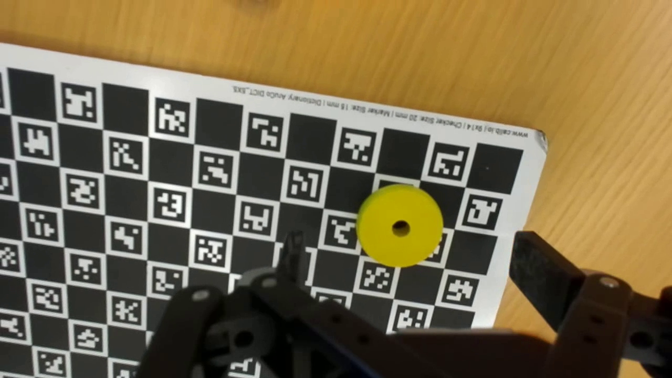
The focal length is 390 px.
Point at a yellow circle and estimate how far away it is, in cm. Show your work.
Position in the image: (400, 219)
Endpoints: (357, 221), (442, 230)
Apparent size = sqrt((442 - 357)^2 + (230 - 221)^2) = 85 px
Physical size ≈ 3.6 cm
Depth = focal length * physical size / apparent size = 390 * 3.6 / 85 = 16.5 cm
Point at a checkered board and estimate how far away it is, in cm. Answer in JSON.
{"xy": [169, 166], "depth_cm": 17.0}
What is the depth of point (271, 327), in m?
0.112
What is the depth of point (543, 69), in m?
0.157
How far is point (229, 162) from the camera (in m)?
0.168
